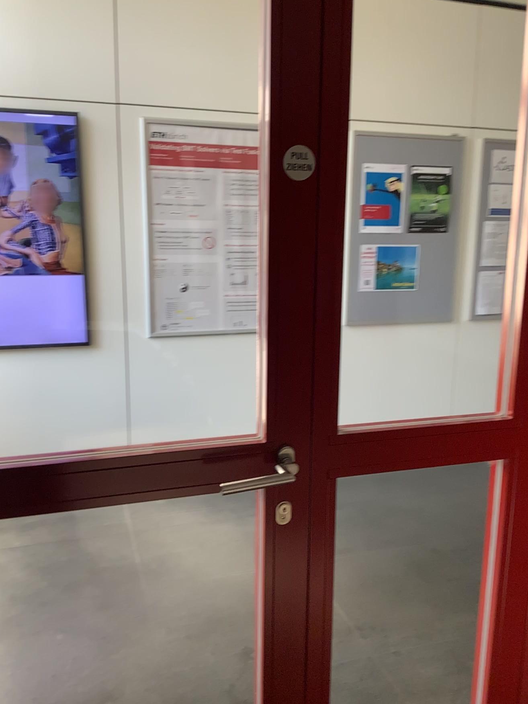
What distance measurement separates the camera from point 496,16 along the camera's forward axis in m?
4.13

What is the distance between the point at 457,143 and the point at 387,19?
0.89 metres

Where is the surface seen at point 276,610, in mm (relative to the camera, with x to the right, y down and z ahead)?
(25, 520, 1294)

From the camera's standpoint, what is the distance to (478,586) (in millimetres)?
2595

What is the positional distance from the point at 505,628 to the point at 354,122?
3234mm

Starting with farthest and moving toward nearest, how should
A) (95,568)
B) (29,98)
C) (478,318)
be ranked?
(478,318), (29,98), (95,568)

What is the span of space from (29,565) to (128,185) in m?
2.04

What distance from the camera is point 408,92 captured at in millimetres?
4045

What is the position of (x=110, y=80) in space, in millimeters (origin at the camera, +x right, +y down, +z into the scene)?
(-828, -1467, 3496)

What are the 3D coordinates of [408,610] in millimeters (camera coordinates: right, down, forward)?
(576, 1029, 2555)

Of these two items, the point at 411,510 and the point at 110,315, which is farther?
the point at 110,315

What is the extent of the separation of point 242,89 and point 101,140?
867 mm

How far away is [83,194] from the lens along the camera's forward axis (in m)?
3.55

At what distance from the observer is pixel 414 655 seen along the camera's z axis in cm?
229

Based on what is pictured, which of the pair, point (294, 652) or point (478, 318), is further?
point (478, 318)

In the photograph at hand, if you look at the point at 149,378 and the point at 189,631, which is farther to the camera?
the point at 149,378

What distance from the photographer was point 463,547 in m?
3.09

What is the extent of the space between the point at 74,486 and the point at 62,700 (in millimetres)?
1342

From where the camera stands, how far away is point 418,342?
4394 mm

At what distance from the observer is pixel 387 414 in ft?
14.4

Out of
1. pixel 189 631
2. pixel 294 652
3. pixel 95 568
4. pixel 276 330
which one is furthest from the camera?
pixel 95 568

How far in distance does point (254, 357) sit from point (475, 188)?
3.62m

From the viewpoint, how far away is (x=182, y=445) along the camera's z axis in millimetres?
1193
